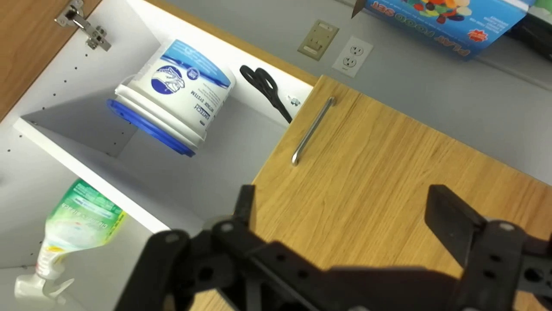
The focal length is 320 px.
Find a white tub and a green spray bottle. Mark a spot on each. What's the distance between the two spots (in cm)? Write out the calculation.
White tub: at (180, 90), depth ~ 58.5 cm
Green spray bottle: at (84, 216), depth ~ 57.3 cm
Offset across the image ~ 28.6 cm
Depth offset = 58.5 - 57.3 = 1.2 cm
Total distance = sqrt(offset across the image**2 + depth offset**2) = sqrt(28.6**2 + 1.2**2) = 28.6 cm
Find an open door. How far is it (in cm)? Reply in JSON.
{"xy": [34, 38], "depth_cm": 51.7}
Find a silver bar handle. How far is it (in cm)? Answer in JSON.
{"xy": [311, 130], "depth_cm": 40.8}
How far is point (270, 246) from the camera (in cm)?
9.6
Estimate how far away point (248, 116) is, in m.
0.816
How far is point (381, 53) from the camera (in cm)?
85.0
